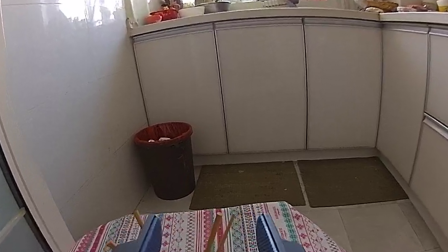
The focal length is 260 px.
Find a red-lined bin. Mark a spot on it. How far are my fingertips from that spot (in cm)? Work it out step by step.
Where the fingertips would meet: pixel (211, 228), depth ≈ 12.9 cm
Red-lined bin: pixel (165, 159), depth ≈ 108.3 cm
Ahead = object depth − fingertip depth = 108.3 − 12.9 = 95.4 cm
Right of the fingertips ≈ -18.7 cm
Down from the fingertips ≈ -2.7 cm
Total distance = √(ahead² + right² + down²) = √(95.4² + (-18.7)² + (-2.7)²) = 97.3 cm
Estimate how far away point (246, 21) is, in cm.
102.0
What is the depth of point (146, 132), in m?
1.199
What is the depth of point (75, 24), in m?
0.692
